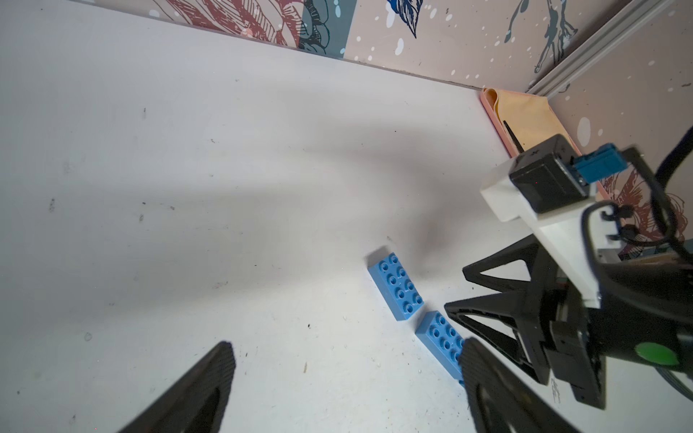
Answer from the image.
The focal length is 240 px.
Projected onto the approach axis, the distance from the fingertips to the blue brick seen at 388,274 comes to 6 inches.
Measured left/right from the fingertips, the blue brick seen at 388,274 sits 2 inches right.
